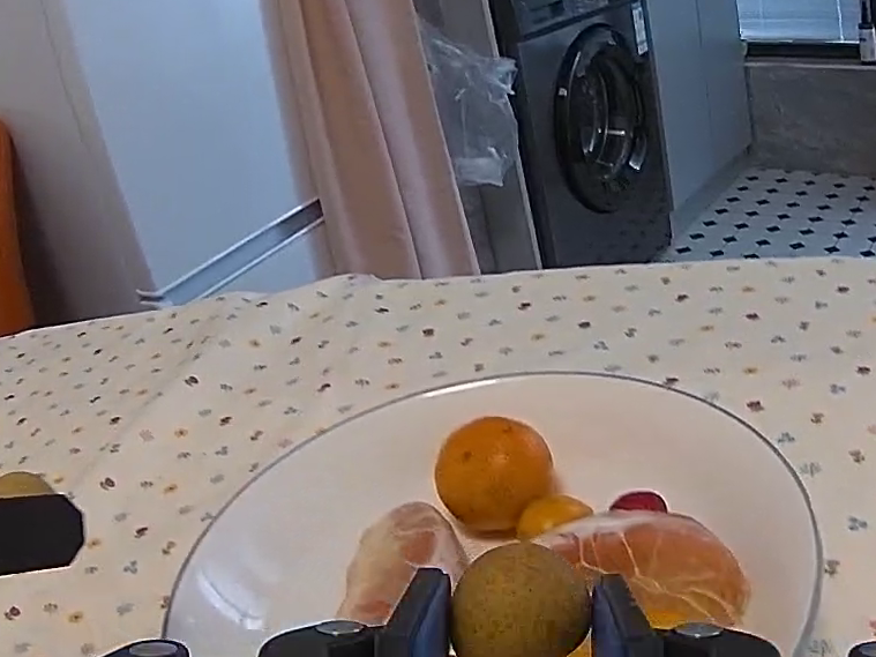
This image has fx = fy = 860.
Which statement about distance from the camera is false: the small round fruit at 492,469 is nearer or the green-yellow fruit at 517,604 is nearer?

the small round fruit is nearer

First claim: the small round fruit at 492,469 is nearer the camera than the green-yellow fruit at 517,604. Second claim: the green-yellow fruit at 517,604 is nearer the camera than the small round fruit at 492,469. Which is false, the second claim or the first claim?

the first claim

